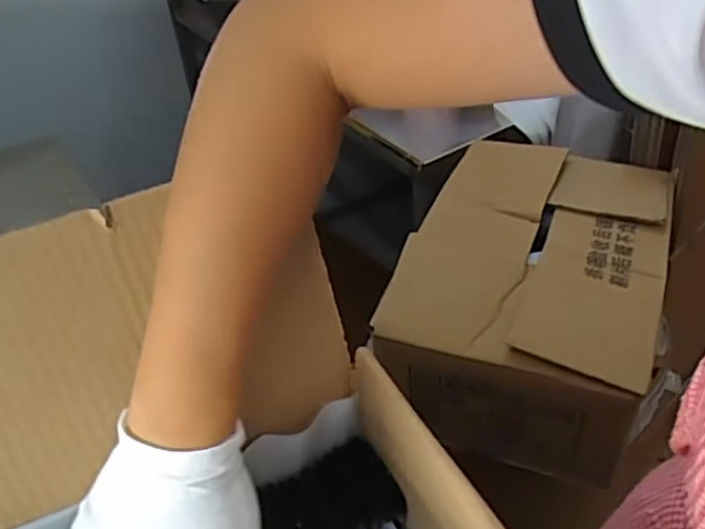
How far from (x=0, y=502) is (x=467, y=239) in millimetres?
567

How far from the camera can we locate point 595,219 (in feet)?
2.665

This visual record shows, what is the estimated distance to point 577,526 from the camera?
78.7 centimetres

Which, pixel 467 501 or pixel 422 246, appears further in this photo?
pixel 422 246

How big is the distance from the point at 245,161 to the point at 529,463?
57.2cm

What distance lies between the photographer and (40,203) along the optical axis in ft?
3.086

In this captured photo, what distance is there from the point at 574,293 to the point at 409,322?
0.187 m

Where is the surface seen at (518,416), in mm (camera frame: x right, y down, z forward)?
(178, 163, 706)

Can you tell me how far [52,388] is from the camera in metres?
0.359

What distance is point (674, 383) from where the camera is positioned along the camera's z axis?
0.855 m

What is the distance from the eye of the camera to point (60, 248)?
1.128 feet

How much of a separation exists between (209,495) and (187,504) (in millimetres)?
11

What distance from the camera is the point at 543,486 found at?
800 mm

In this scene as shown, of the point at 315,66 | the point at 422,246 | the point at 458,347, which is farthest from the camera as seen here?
the point at 422,246

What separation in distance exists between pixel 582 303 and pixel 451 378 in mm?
164

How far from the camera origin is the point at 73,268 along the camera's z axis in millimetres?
350

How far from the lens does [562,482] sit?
0.781 meters

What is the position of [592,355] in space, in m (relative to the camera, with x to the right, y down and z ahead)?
(0.239, 0.091, 0.651)

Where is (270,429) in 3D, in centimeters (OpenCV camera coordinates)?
(-5.0, 10.2, 41.6)

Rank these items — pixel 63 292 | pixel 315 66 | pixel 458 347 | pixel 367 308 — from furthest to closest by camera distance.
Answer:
pixel 367 308
pixel 458 347
pixel 63 292
pixel 315 66

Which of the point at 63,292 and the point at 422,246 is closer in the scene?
the point at 63,292

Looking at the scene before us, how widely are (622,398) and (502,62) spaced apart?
46.7 cm
